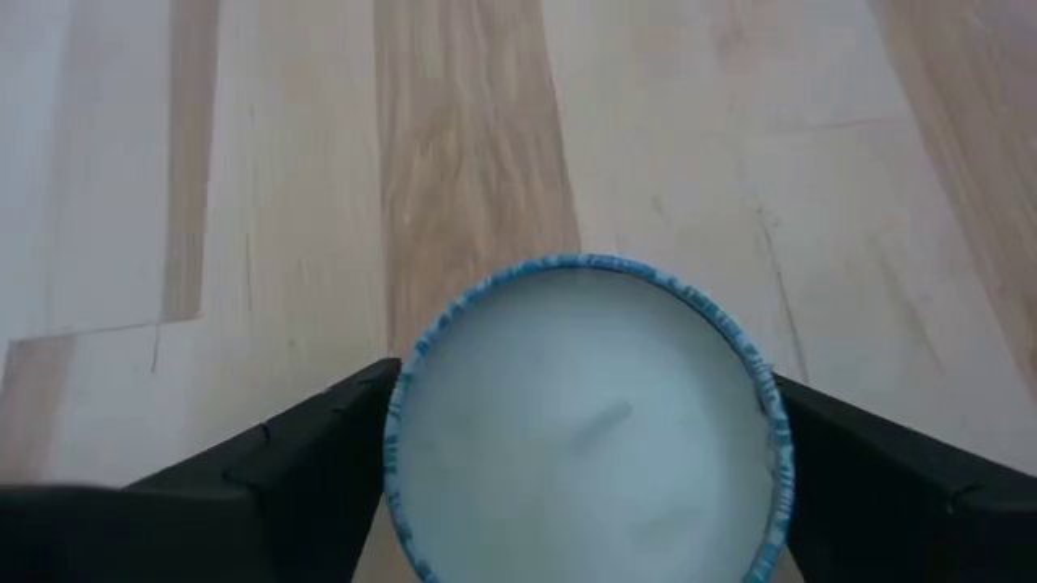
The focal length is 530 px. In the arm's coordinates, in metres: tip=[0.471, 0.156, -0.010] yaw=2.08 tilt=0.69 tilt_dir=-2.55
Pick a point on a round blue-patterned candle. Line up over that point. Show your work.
Round blue-patterned candle: at (585, 438)
Going straight down, the gripper lands at: (569, 382)
Error right in the image ≈ 0.002 m
Error up in the image ≈ -0.014 m
Image right, in the arm's axes = (cos(yaw), sin(yaw)) = (cos(2.08), sin(2.08)) = (-0.487, 0.873)
Image up, in the arm's axes = (-sin(yaw), cos(yaw)) = (-0.873, -0.487)
Move = error right · image right + error up · image up = 0.002 · (-0.487, 0.873) + (-0.014) · (-0.873, -0.487) = (0.011, 0.009) m
Goal = tip + move = (0.471, 0.156) + (0.011, 0.009) = (0.482, 0.165) m
Distance to move = √(0.011² + 0.009²) = 0.014 m
Lined up to begin with (within 0.02 m)? 0.014 < 0.02, so yes
